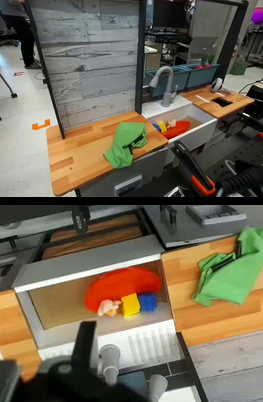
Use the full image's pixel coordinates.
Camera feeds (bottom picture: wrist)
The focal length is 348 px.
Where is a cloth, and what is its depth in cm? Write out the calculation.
Pixel: (234, 275)
Edges: (204, 306), (259, 227)
Apparent size = √((259 - 204)² + (306 - 227)²) = 96 px
Real size ≈ 20.3 cm
Depth = focal length × real size / apparent size = 348 × 20.3 / 96 = 73.6 cm
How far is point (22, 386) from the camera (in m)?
0.110
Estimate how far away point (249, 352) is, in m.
0.796
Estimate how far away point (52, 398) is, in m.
0.110
